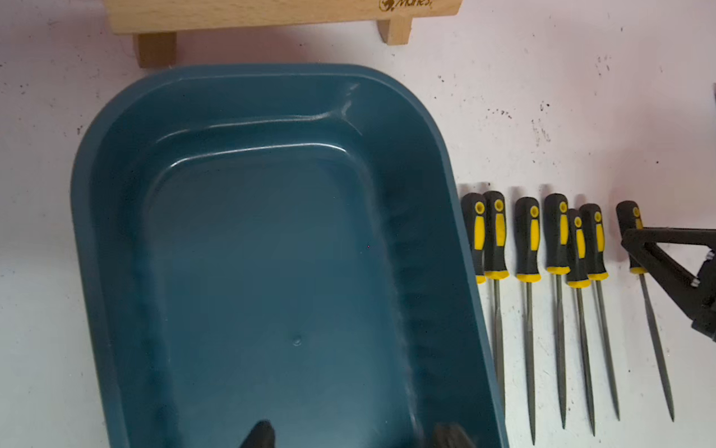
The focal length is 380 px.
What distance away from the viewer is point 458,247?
0.646 ft

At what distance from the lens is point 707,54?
1.558ft

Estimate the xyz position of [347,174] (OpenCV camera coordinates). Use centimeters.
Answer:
(-0.6, -2.9, 23.9)

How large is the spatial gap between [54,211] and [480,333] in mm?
215

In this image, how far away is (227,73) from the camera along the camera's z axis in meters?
0.158

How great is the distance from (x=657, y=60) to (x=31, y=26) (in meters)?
0.550

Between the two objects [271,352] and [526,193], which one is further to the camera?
[526,193]

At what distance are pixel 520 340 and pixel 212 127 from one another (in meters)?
0.257

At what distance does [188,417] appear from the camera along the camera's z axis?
0.187 meters

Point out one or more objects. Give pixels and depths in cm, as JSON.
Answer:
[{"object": "wooden stand", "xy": [280, 2], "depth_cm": 17.9}]

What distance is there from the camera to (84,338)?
0.174 m

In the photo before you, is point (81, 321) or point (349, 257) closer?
point (81, 321)

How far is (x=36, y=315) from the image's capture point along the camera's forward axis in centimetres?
16.8

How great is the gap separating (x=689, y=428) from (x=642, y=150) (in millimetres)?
259

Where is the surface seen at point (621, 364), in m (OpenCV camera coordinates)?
(0.235, 0.118, 0.336)

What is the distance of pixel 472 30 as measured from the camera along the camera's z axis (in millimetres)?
307

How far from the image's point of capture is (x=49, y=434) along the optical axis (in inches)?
6.47

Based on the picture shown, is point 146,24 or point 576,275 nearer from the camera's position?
point 146,24
